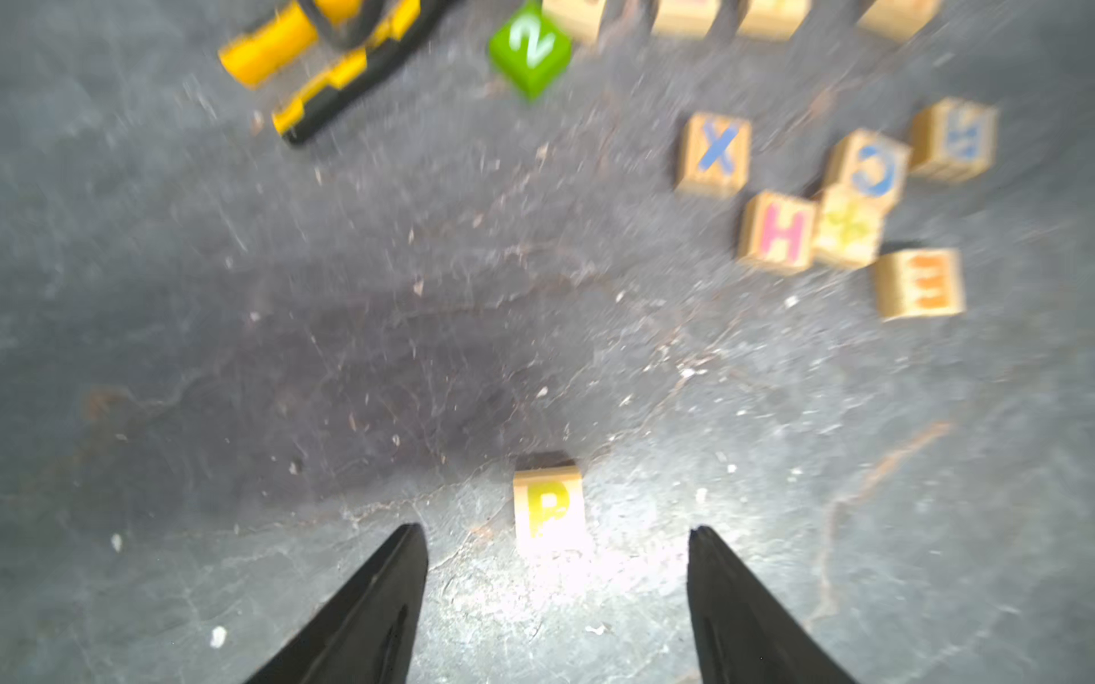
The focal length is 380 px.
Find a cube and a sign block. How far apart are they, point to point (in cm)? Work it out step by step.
Cube: pixel (713, 169), depth ≈ 18.2 cm
Sign block: pixel (952, 134), depth ≈ 19.4 cm
Offset across the image ≈ 12.9 cm
Depth offset = 19.4 - 18.2 = 1.2 cm
Total distance = sqrt(offset across the image^2 + depth offset^2) = sqrt(12.9^2 + 1.2^2) = 13.0 cm
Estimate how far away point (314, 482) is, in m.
0.173
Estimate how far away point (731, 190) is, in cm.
18.9
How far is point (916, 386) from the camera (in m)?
0.193
